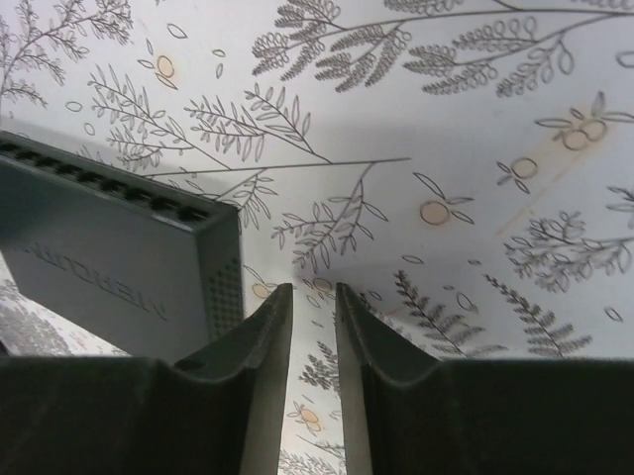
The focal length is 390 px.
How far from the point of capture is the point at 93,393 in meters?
0.032

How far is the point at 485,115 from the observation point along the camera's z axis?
0.325ft

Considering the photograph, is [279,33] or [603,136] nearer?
[603,136]

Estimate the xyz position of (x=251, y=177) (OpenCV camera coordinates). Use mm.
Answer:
(-25, -24, 145)

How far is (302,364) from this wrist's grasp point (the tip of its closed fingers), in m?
0.054

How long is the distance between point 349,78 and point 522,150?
51 millimetres

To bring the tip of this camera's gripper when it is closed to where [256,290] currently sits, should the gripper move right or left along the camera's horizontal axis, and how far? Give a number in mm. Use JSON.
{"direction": "left", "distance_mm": 26}

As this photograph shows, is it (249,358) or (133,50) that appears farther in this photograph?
(133,50)

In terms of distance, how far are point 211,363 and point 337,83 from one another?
0.275 feet

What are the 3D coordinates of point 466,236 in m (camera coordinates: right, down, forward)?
(0.045, -0.002, 0.117)

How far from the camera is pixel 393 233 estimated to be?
128mm

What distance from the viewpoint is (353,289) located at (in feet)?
0.486

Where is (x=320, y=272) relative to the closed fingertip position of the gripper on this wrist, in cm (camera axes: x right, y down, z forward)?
(0.3, -0.7, 0.3)

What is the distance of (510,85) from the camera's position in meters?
0.094

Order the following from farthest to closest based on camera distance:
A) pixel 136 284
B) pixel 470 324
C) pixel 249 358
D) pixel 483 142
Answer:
pixel 136 284 > pixel 470 324 > pixel 483 142 > pixel 249 358

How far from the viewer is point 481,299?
4.93 inches

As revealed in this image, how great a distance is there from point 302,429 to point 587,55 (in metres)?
0.207

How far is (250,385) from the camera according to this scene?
0.061m

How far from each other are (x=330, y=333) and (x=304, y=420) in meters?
0.073

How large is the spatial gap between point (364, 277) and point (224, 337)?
2.57 inches

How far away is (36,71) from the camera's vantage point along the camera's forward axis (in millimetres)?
173

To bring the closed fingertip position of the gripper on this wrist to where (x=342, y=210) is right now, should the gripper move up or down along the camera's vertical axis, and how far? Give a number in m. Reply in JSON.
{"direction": "up", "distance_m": 0.030}

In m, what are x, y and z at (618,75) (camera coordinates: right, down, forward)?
(0.066, -0.036, 0.084)

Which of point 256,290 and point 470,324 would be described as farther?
point 256,290

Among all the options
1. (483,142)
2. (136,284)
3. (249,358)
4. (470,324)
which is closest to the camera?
(249,358)

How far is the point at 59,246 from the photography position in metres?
0.186

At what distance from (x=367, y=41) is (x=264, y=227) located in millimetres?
77
